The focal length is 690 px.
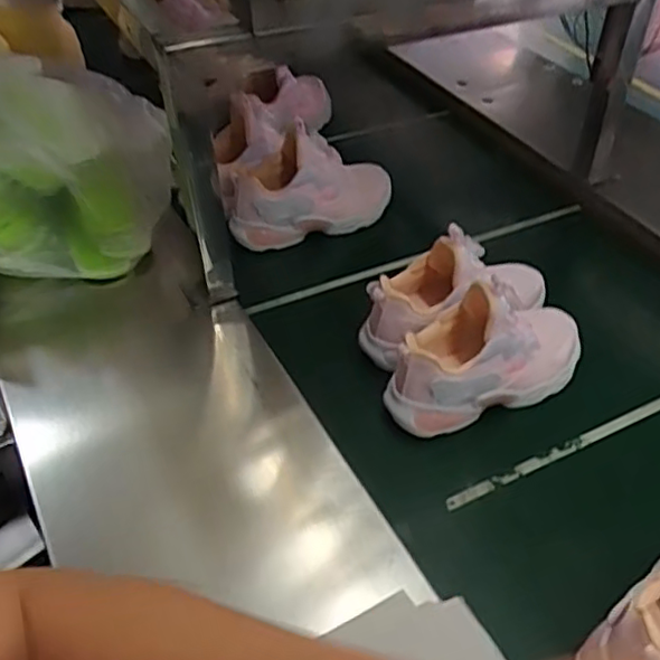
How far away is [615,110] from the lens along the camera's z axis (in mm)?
868

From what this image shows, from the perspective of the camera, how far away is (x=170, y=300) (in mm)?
831

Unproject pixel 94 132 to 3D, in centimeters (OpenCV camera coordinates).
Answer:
(-25.4, -21.2, 78.6)

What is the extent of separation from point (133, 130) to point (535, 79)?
0.81 m

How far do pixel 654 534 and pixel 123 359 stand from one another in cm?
63.1

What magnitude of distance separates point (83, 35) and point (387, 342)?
1.21m

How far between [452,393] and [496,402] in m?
0.05

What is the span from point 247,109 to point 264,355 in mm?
290

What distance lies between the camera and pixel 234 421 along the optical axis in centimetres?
93.5

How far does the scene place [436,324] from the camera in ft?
2.12

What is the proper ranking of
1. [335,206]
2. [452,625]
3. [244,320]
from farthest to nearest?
[335,206]
[244,320]
[452,625]

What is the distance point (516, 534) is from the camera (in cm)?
57.5

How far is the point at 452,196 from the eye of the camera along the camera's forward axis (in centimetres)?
112.1

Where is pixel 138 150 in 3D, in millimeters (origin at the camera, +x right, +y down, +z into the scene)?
(-221, -206, 836)

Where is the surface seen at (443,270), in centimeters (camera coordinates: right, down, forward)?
(12.0, -6.2, 73.0)

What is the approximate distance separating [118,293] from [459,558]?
0.47 meters

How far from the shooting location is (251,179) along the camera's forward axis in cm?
82.7

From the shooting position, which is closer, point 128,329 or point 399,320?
point 399,320

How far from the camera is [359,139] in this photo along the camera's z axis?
1087 millimetres

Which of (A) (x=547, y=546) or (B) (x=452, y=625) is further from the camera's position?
(A) (x=547, y=546)

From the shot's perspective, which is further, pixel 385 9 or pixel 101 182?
pixel 101 182

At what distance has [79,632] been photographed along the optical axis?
328 millimetres

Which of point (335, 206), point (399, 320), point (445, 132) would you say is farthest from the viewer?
point (445, 132)
